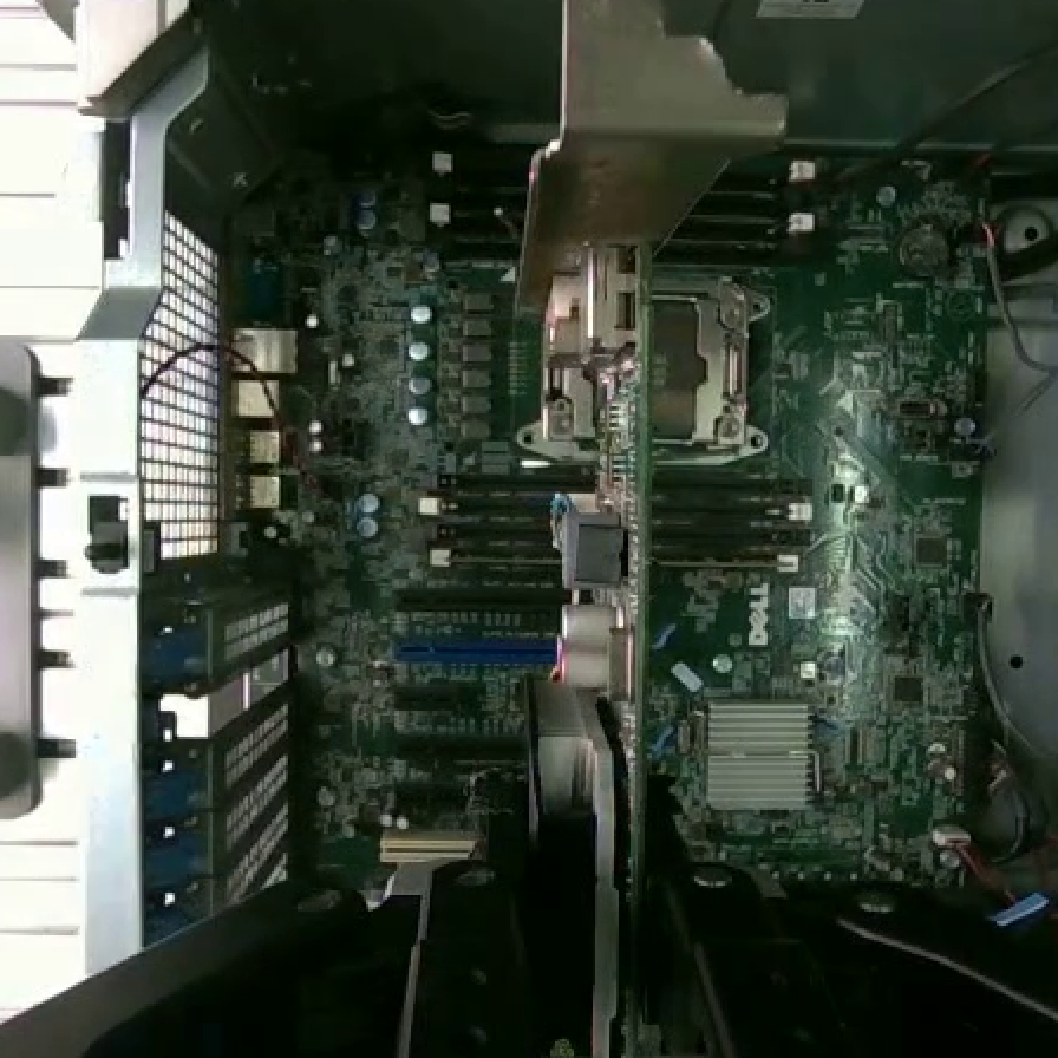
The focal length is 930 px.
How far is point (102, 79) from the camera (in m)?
0.236
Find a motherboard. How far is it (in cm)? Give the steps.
Location: (778, 454)
Edge pixels: (258, 528), (979, 512)
Apparent size = √((979 − 258)² + (528 − 512)²) = 721 px
Real size ≈ 29.7 cm
Depth = focal length × real size ÷ apparent size = 930 × 29.7 ÷ 721 = 38.3 cm
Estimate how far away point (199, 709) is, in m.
0.280
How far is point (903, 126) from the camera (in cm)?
36.0
